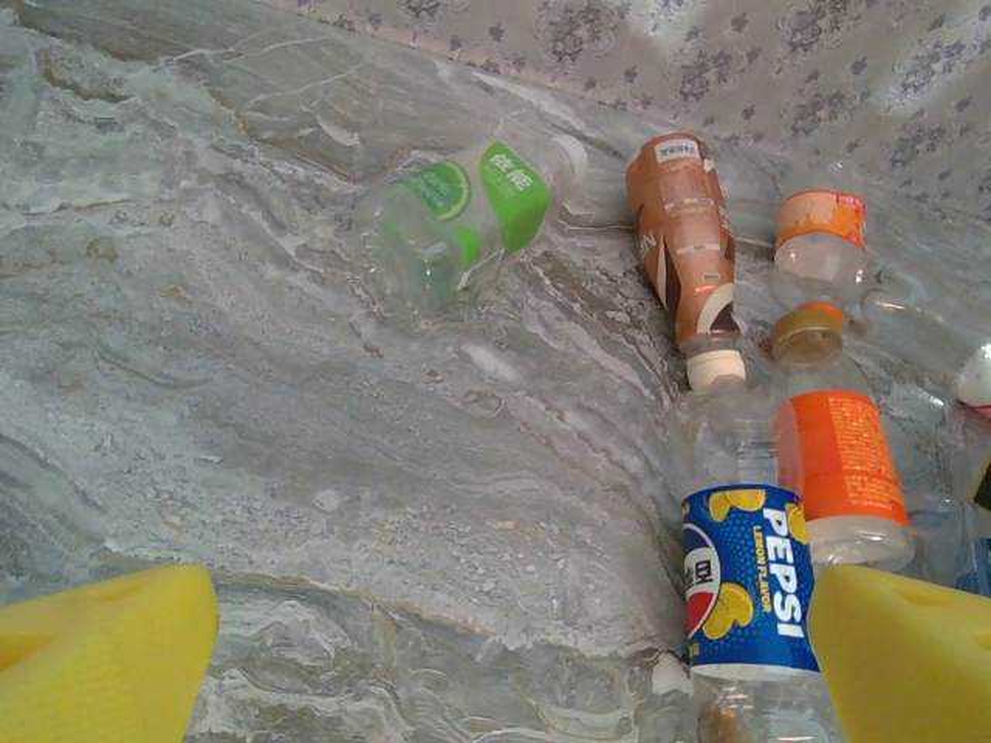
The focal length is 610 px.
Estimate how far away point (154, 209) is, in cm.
31.4
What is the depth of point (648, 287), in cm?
40.2
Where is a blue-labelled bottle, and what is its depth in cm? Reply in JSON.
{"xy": [776, 697], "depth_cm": 29.4}
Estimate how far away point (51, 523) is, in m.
0.234
